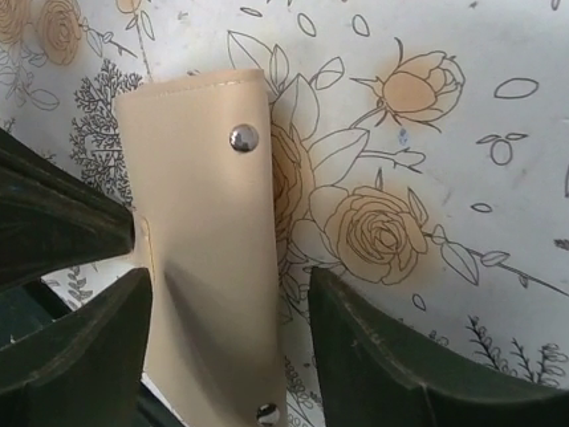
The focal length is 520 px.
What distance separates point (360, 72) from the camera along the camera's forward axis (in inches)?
5.29

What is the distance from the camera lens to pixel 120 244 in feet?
0.59

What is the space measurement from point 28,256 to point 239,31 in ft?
0.34

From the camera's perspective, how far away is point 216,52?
0.516 feet

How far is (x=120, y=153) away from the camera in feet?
0.63

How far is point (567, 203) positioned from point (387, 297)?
49 millimetres

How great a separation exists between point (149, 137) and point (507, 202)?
91 millimetres

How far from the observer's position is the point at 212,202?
0.13 m

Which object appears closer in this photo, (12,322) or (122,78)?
(122,78)

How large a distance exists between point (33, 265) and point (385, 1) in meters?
0.14

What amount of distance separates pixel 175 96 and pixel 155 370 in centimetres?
9.7

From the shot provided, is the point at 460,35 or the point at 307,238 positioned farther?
the point at 307,238

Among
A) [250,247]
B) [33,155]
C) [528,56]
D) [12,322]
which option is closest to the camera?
[528,56]

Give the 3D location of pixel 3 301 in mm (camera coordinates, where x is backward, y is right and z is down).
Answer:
(-274, -156, 49)

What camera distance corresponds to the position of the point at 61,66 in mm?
199

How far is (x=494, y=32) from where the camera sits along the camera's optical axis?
0.12 m

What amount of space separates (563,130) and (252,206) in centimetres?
7.0

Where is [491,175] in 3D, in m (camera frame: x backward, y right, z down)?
(-0.123, 0.047, -0.009)

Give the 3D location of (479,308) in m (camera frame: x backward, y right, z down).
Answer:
(-0.131, 0.047, 0.023)

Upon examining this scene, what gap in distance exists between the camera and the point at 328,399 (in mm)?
120

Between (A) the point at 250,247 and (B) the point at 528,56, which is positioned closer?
(B) the point at 528,56

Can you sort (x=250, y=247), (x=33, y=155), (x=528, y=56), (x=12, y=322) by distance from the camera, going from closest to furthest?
(x=528, y=56) → (x=250, y=247) → (x=33, y=155) → (x=12, y=322)

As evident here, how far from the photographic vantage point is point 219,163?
5.10 inches
